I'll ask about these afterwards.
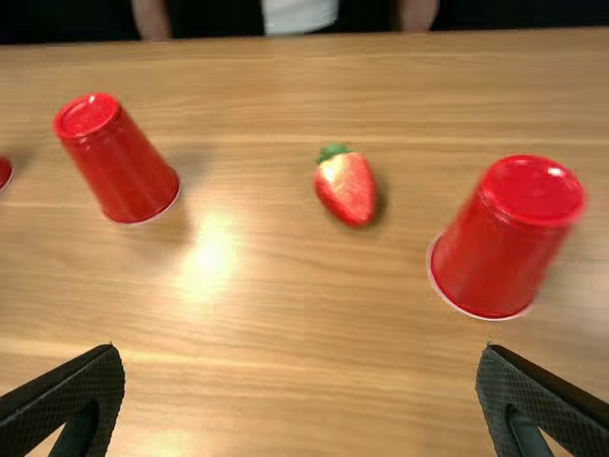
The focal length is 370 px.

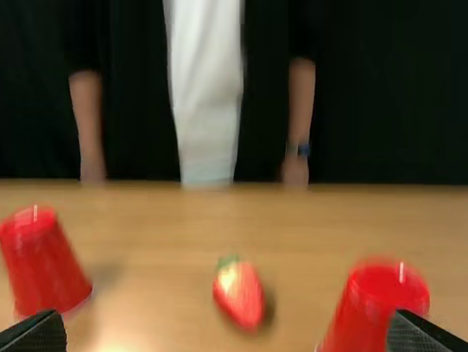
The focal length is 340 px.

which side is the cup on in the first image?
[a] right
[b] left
a
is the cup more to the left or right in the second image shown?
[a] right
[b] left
b
